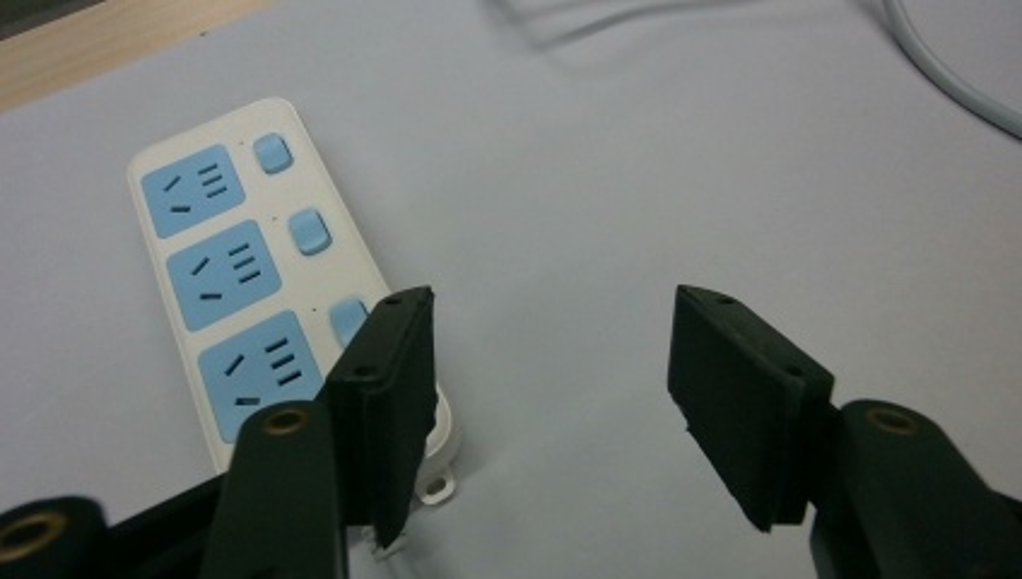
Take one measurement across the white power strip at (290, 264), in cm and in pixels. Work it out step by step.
Real span ≈ 7.0 cm
Edge pixels: (169, 315), (361, 235)
Span in the image = √((361 - 169)² + (315 - 235)²) = 208 px
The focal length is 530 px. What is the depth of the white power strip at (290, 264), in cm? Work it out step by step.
Depth = focal length × real span / span in the image = 530 × 7.0 / 208 = 17.8 cm
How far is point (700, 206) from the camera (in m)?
0.224
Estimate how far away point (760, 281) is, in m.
0.208
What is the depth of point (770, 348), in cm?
7.9
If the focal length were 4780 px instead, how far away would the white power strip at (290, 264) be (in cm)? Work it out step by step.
Depth = focal length × real span / span in the image = 4780 × 7.0 / 208 = 160.9 cm
